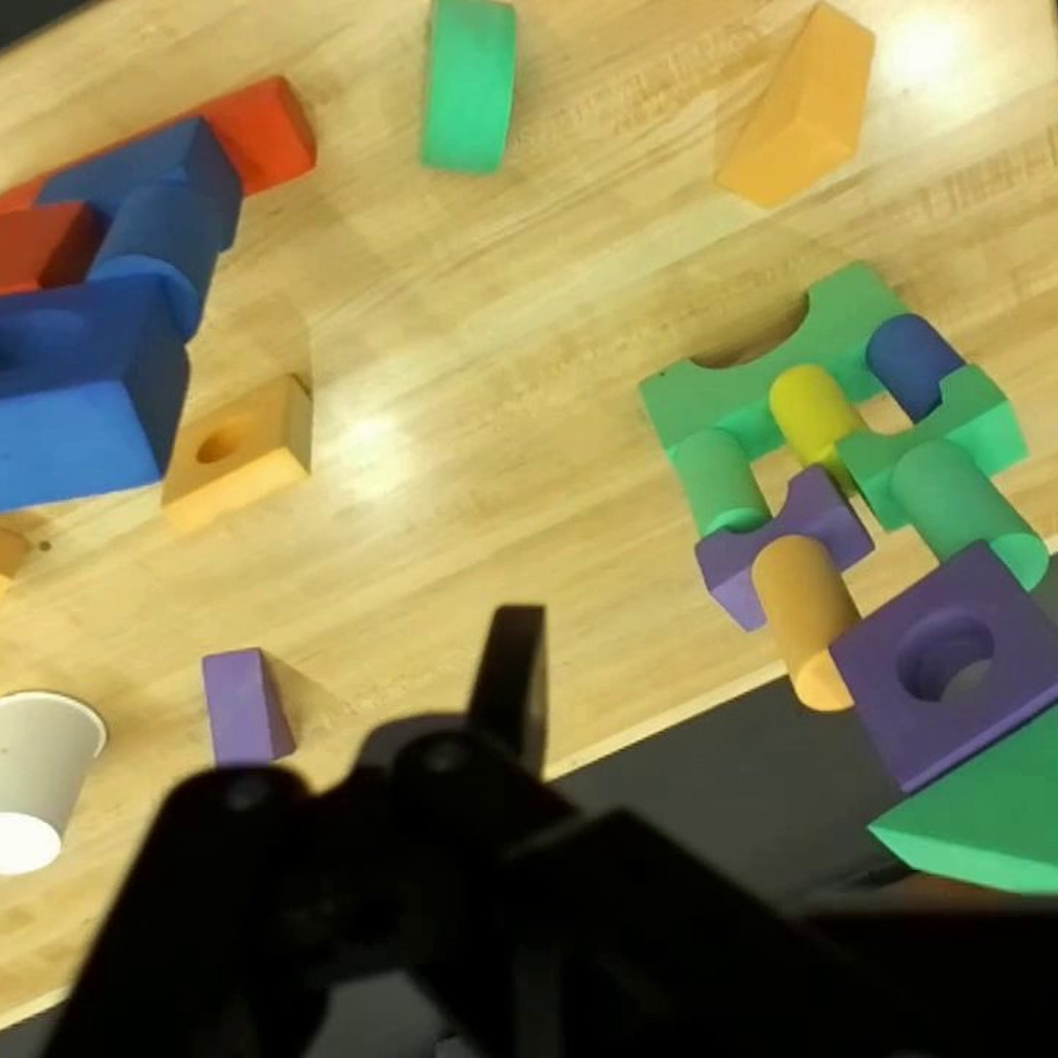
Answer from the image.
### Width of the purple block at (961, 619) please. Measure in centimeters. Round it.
7 cm

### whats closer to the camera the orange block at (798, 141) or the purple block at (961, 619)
the purple block

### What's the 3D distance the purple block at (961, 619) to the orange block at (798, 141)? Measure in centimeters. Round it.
27 cm

